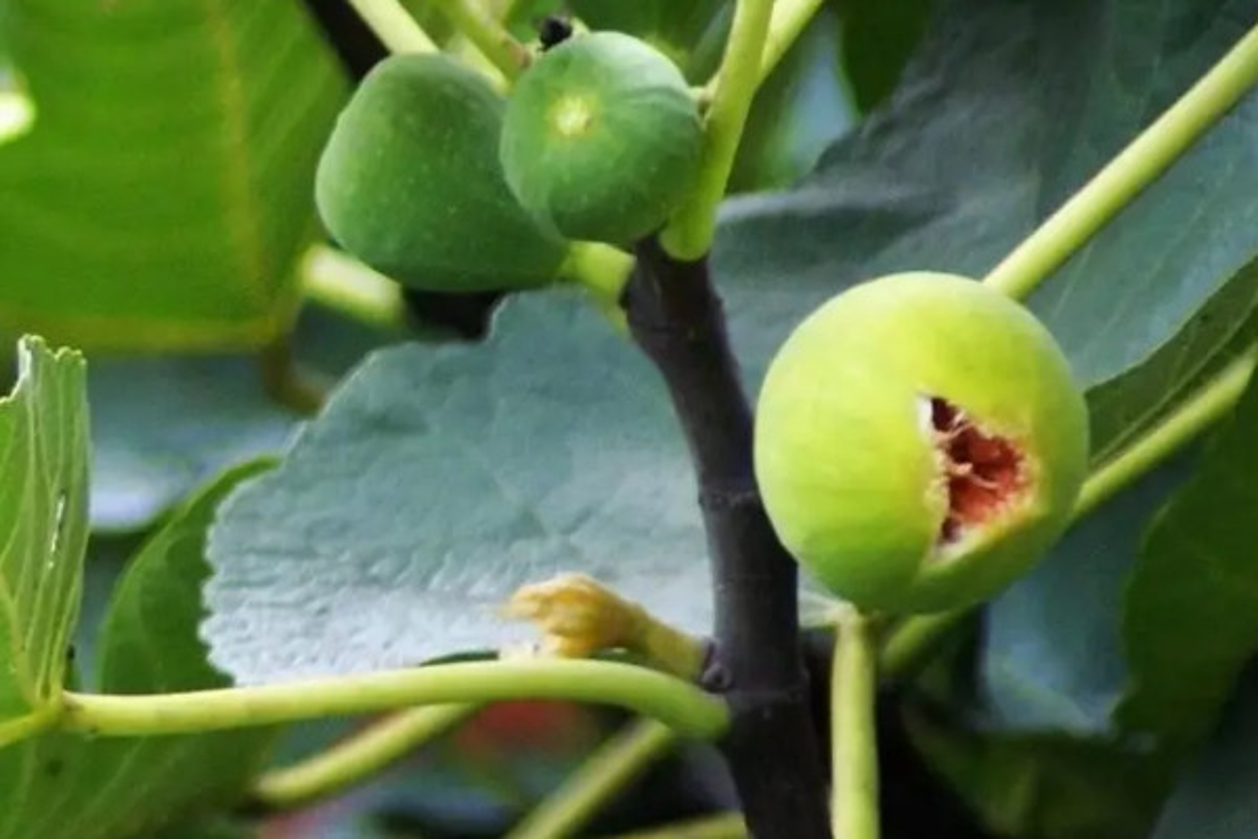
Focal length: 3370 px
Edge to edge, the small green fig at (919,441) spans 4.0 centimeters.
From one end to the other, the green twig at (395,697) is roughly 8.5 centimeters.
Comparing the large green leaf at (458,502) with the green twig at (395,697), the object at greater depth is the large green leaf.
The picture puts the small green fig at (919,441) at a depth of 38.5 centimeters.
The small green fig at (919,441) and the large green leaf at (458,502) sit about 15.1 centimeters from each other.
